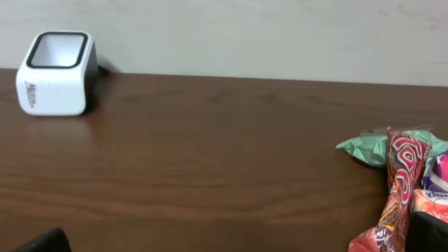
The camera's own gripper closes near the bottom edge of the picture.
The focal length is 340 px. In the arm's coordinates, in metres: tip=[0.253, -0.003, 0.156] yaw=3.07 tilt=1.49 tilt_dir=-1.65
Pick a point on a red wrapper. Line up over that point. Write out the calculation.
Red wrapper: at (377, 247)
Spot straight below the gripper: below the picture
Offset right in the picture ≈ 0.133 m
Offset up in the picture ≈ 0.130 m
Picture right, in the arm's axes = (cos(yaw), sin(yaw)) = (cos(3.07), sin(3.07)) = (-0.997, 0.072)
Picture up, in the arm's axes = (-sin(yaw), cos(yaw)) = (-0.072, -0.997)
Move = offset right × picture right + offset up × picture up = 0.133 × (-0.997, 0.072) + 0.130 × (-0.072, -0.997) = (-0.142, -0.120) m
Goal = tip + move = (0.253, -0.003) + (-0.142, -0.120) = (0.111, -0.123) m
Distance to move = √((-0.142)² + (-0.120)²) = 0.186 m
Lined up already (within 0.02 m)? 0.186 ≥ 0.02, so no
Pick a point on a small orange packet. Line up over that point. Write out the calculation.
Small orange packet: at (445, 206)
Spot straight below the gripper: below the picture
Offset right in the picture ≈ 0.212 m
Offset up in the picture ≈ 0.174 m
Picture right, in the arm's axes = (cos(yaw), sin(yaw)) = (cos(3.07), sin(3.07)) = (-0.997, 0.072)
Picture up, in the arm's axes = (-sin(yaw), cos(yaw)) = (-0.072, -0.997)
Move = offset right × picture right + offset up × picture up = 0.212 × (-0.997, 0.072) + 0.174 × (-0.072, -0.997) = (-0.224, -0.158) m
Goal = tip + move = (0.253, -0.003) + (-0.224, -0.158) = (0.029, -0.161) m
Distance to move = √((-0.224)² + (-0.158)²) = 0.274 m
Lined up already (within 0.02 m)? 0.274 ≥ 0.02, so no
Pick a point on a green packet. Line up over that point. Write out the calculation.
Green packet: at (365, 148)
Spot straight below the gripper: below the picture
Offset right in the picture ≈ 0.168 m
Offset up in the picture ≈ 0.268 m
Picture right, in the arm's axes = (cos(yaw), sin(yaw)) = (cos(3.07), sin(3.07)) = (-0.997, 0.072)
Picture up, in the arm's axes = (-sin(yaw), cos(yaw)) = (-0.072, -0.997)
Move = offset right × picture right + offset up × picture up = 0.168 × (-0.997, 0.072) + 0.268 × (-0.072, -0.997) = (-0.187, -0.255) m
Goal = tip + move = (0.253, -0.003) + (-0.187, -0.255) = (0.066, -0.258) m
Distance to move = √((-0.187)² + (-0.255)²) = 0.316 m
Lined up already (within 0.02 m)? 0.316 ≥ 0.02, so no
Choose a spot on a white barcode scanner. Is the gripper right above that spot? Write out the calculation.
White barcode scanner: at (58, 71)
Spot straight below the gripper: below the picture
Offset right in the picture ≈ -0.216 m
Offset up in the picture ≈ 0.338 m
Picture right, in the arm's axes = (cos(yaw), sin(yaw)) = (cos(3.07), sin(3.07)) = (-0.997, 0.072)
Picture up, in the arm's axes = (-sin(yaw), cos(yaw)) = (-0.072, -0.997)
Move = offset right × picture right + offset up × picture up = -0.216 × (-0.997, 0.072) + 0.338 × (-0.072, -0.997) = (0.191, -0.353) m
Goal = tip + move = (0.253, -0.003) + (0.191, -0.353) = (0.444, -0.356) m
Distance to move = √(0.191² + (-0.353)²) = 0.401 m
Lined up (within 0.02 m)? 0.401 ≥ 0.02, so no
